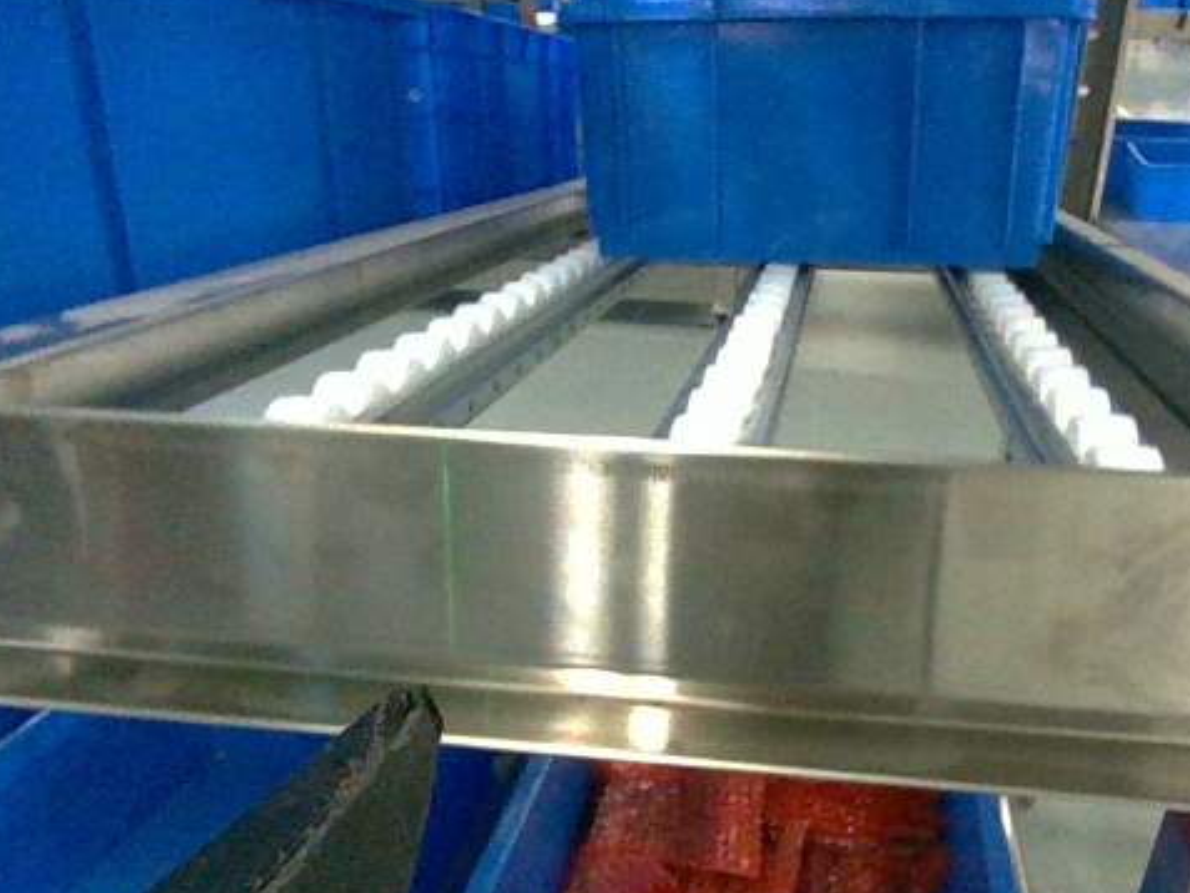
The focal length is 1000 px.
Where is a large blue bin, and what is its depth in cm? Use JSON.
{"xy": [832, 73], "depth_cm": 65.7}
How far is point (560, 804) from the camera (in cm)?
76.9
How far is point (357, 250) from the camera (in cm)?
56.4
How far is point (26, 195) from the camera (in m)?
0.390
